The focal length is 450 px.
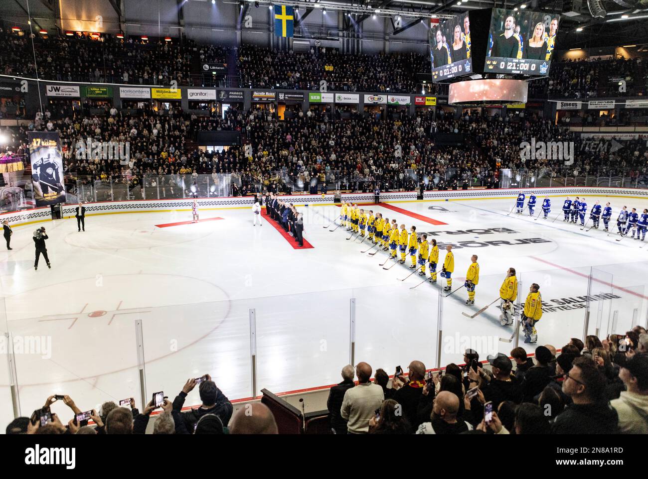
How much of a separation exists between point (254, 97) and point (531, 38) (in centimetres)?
2171

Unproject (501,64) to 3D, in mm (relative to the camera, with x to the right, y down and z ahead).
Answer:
(5789, -5692, 14516)

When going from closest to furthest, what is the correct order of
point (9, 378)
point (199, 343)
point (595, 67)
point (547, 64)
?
point (9, 378)
point (199, 343)
point (547, 64)
point (595, 67)

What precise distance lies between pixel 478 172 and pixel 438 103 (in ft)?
32.8

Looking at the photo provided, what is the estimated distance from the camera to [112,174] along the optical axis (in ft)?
79.6

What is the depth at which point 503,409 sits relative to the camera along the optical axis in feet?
11.4

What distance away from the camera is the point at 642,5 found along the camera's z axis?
87.8ft

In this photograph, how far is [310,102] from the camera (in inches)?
1417

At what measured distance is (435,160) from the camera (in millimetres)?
33406

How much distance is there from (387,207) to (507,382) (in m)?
23.0

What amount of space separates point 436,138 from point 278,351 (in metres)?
32.3

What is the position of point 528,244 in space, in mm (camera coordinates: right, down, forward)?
(7738, 180, 16891)

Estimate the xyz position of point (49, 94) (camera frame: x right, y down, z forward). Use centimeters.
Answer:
(-1680, -888, 2723)

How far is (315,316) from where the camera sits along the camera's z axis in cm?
647

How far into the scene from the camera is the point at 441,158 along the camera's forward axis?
33469mm

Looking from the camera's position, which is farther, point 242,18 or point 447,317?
point 242,18

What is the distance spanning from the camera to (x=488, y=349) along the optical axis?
6871 millimetres

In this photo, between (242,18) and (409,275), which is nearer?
(409,275)

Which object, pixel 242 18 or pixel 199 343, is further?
pixel 242 18

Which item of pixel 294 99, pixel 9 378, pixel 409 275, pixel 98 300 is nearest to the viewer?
pixel 9 378

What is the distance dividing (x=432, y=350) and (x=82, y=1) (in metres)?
35.4

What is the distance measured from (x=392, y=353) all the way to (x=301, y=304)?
2.03 meters

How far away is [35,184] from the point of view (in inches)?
807
